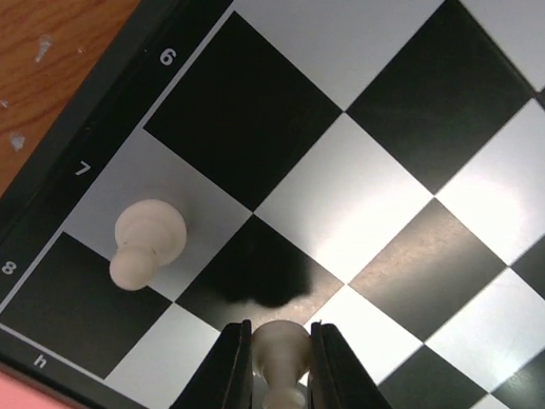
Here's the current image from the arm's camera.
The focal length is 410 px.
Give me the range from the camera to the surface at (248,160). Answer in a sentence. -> I'd say 3.7 in.
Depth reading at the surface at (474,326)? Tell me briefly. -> Roughly 4.5 in.
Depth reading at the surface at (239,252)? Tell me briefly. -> Close to 4.0 in.
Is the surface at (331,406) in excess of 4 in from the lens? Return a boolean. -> False
